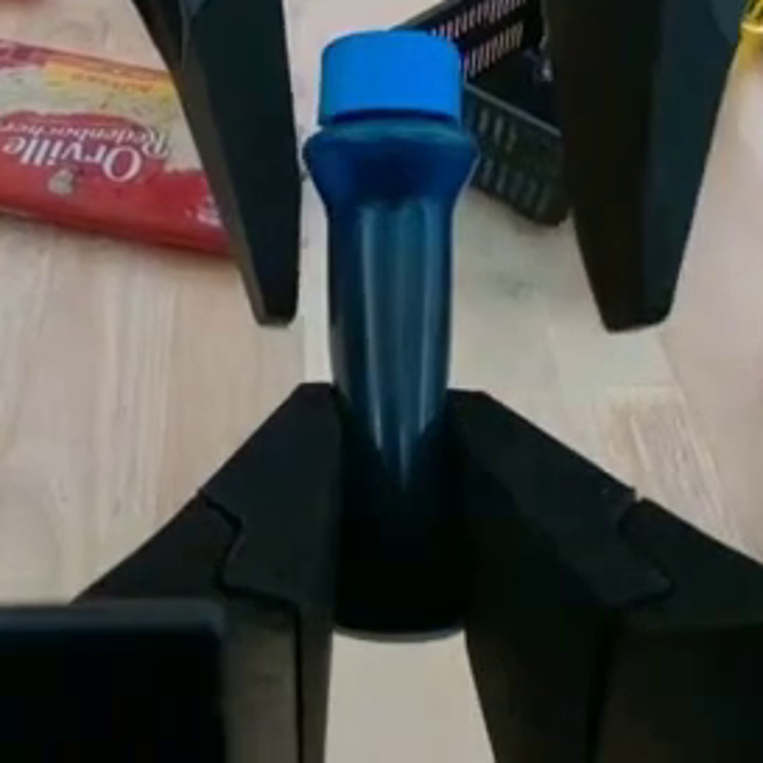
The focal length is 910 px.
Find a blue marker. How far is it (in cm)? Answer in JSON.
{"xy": [389, 289], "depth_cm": 9.3}
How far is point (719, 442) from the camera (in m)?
0.31
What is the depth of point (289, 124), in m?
0.10
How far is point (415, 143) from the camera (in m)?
0.09
